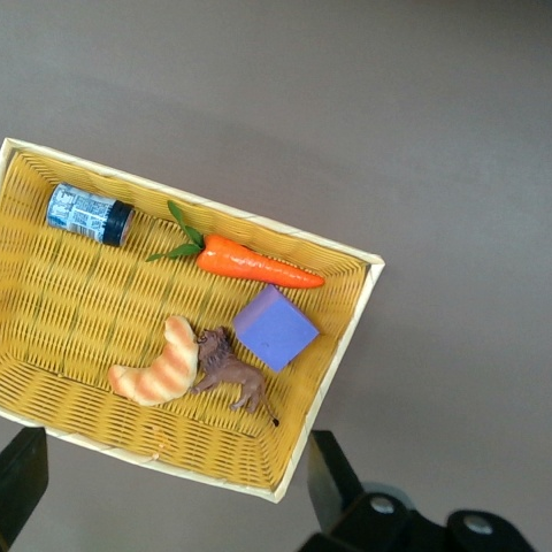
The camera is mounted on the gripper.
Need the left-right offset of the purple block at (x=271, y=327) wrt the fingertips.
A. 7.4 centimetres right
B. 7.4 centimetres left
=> A
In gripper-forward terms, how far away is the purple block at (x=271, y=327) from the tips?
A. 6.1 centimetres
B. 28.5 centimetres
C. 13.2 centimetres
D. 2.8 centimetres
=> B
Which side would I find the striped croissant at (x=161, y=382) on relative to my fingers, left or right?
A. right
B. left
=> B
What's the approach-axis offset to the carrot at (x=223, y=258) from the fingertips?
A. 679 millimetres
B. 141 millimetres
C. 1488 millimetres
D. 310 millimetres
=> D
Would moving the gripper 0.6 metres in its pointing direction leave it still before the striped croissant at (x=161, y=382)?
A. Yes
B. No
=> B
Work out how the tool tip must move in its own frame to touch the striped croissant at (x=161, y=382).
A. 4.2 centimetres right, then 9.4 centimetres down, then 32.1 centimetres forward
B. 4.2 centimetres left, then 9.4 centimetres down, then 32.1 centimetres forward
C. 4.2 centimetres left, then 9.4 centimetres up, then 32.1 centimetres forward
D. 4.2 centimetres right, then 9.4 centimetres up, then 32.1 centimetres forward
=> B
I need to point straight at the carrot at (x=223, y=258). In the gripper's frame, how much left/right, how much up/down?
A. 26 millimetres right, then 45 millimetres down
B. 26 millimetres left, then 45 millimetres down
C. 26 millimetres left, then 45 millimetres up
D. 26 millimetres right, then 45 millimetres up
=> D
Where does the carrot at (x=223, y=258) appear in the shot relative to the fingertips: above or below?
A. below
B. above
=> B
